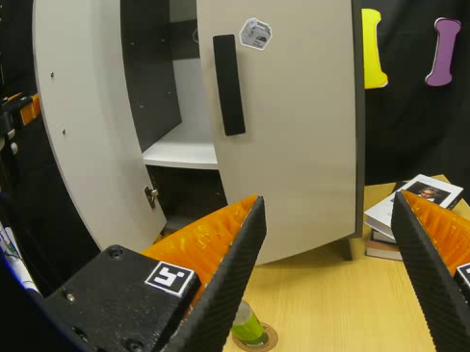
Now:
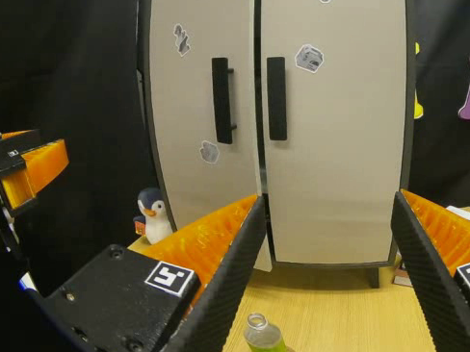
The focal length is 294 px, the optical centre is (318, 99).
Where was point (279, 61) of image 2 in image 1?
[229, 39]
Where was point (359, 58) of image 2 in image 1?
[305, 31]
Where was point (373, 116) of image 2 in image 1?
[323, 88]
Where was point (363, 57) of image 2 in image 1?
[309, 29]
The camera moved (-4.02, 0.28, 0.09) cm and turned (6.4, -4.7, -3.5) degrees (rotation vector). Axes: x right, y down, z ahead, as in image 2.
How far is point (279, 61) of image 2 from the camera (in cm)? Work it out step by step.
Match in image 1: (229, 39)
Lens distortion: too large to triangulate
Depth: about 42.9 cm
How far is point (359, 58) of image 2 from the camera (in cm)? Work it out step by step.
Match in image 1: (305, 31)
Lens distortion: too large to triangulate
Depth: about 43.7 cm
